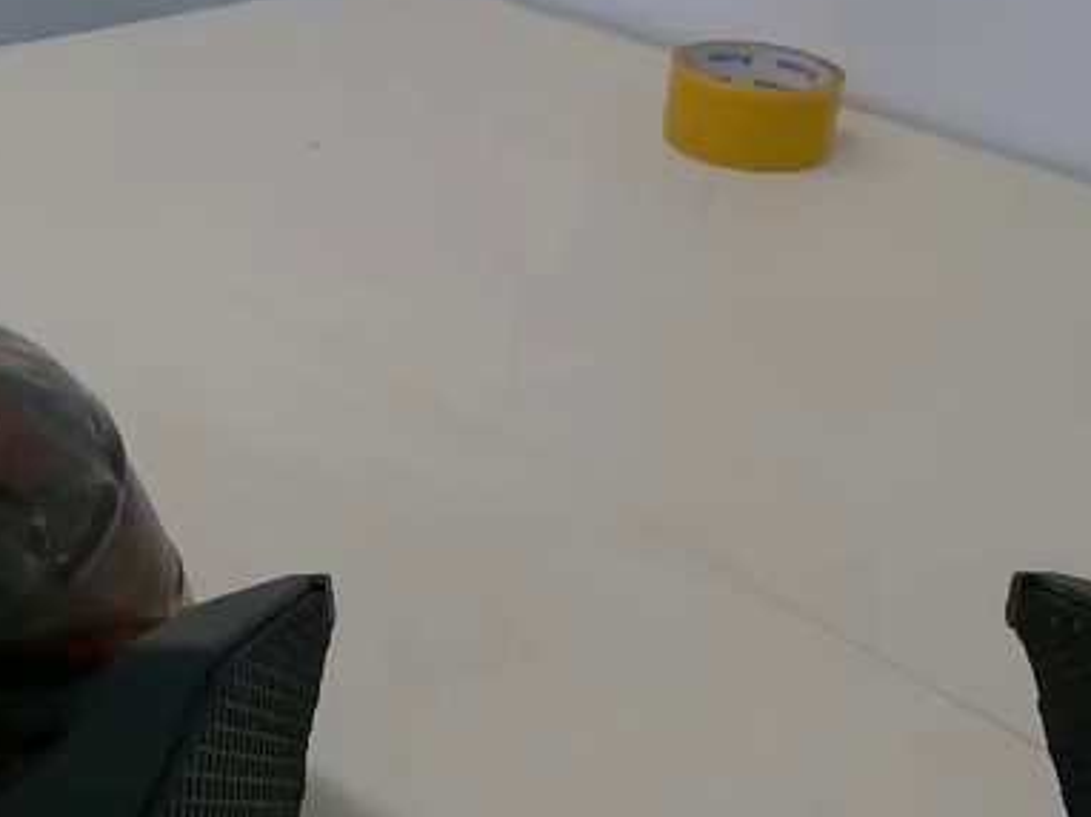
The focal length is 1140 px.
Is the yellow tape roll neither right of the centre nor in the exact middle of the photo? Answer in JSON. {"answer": "no"}
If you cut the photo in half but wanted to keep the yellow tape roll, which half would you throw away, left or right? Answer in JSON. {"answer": "left"}
